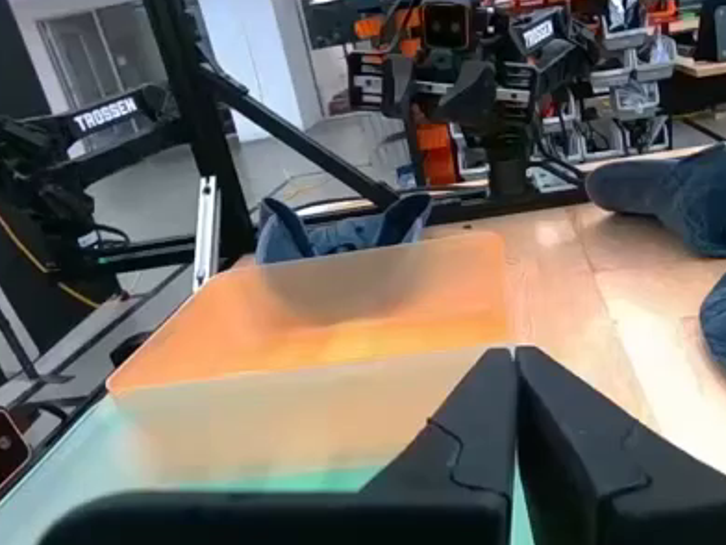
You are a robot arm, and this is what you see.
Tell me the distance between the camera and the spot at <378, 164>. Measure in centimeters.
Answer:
Roughly 324.1 centimeters
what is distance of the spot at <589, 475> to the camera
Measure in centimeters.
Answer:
Roughly 5.9 centimeters
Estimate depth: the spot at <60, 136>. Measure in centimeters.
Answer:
Roughly 86.3 centimeters
